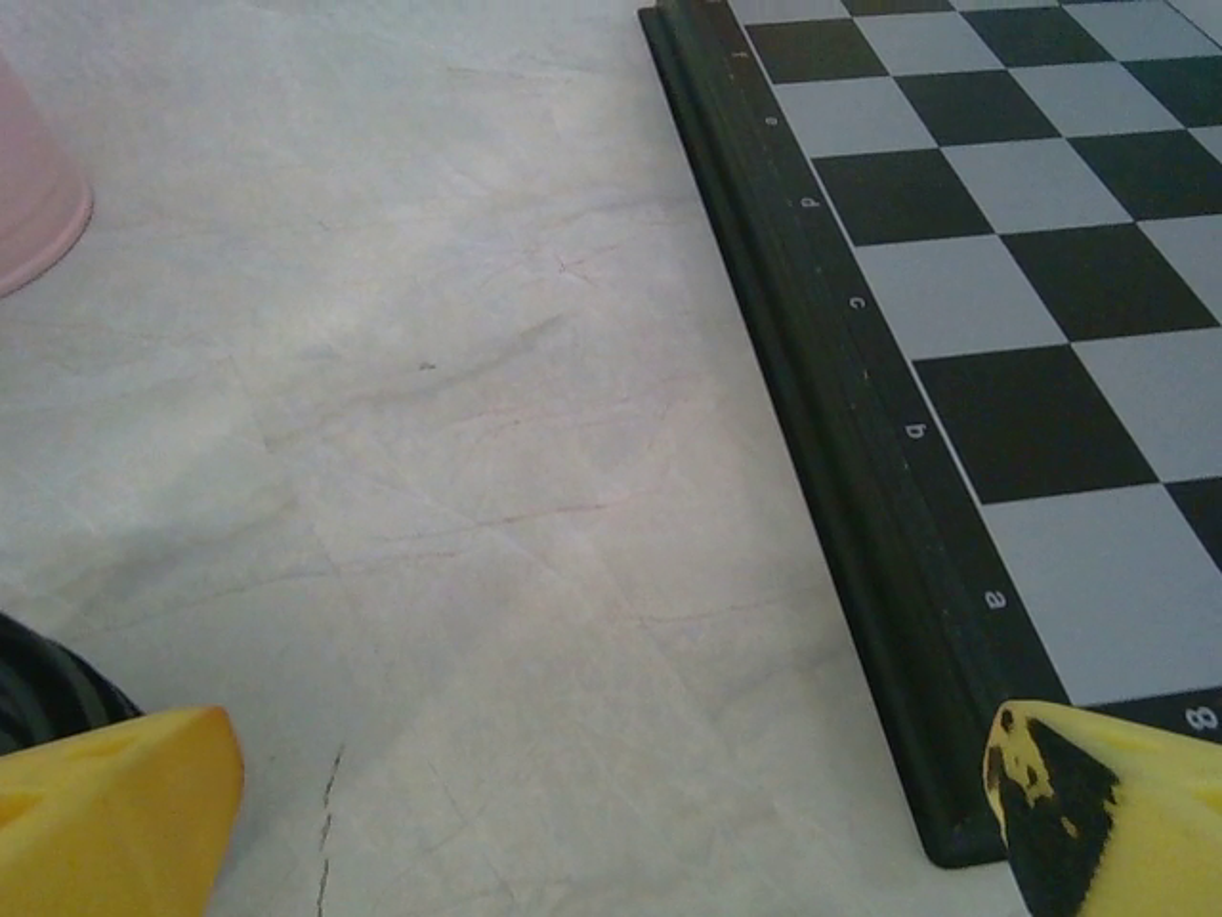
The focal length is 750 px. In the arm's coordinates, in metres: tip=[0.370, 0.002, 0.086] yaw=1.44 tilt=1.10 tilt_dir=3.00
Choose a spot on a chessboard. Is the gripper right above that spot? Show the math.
Chessboard: at (993, 287)
Where the gripper would land: (603, 850)
Gap right in the picture ≈ 0.098 m
Gap up in the picture ≈ 0.121 m
Picture right, in the arm's axes = (cos(yaw), sin(yaw)) = (cos(1.44), sin(1.44)) = (0.130, 0.991)
Picture up, in the arm's axes = (-sin(yaw), cos(yaw)) = (-0.991, 0.130)
Move = gap right × picture right + gap up × picture up = 0.098 × (0.130, 0.991) + 0.121 × (-0.991, 0.130) = (-0.107, 0.113) m
Goal = tip + move = (0.370, 0.002) + (-0.107, 0.113) = (0.263, 0.115) m
Distance to move = √((-0.107)² + 0.113²) = 0.156 m
Lined up (within 0.02 m)? 0.156 ≥ 0.02, so no
